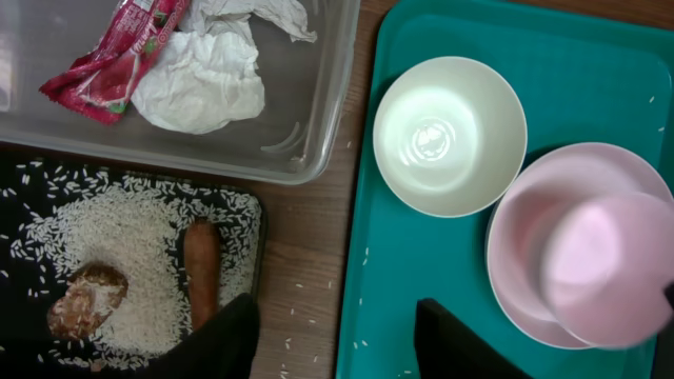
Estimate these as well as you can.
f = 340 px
- Estimate the distance between the camera and the surface at <402, 276>. Round it.
- 31 centimetres.
- how far between the surface at <136, 135> and the surface at <97, 171>
Round it.
- 4 centimetres.
- Checking: how far is the surface at <136, 135> from my camera right now? Round it.
- 28 centimetres.
- What is the true 3D distance from the surface at <195, 241> to the surface at <402, 276>? Round it.
- 18 centimetres.
- what depth is the surface at <630, 286> at
Round it.
- 31 centimetres.
- In this photo, does the surface at <195, 241> lie less than 10 centimetres from the point the shot was taken from?
- No.
- Estimate the distance between the camera and the surface at <192, 213>. Round it.
- 29 centimetres.
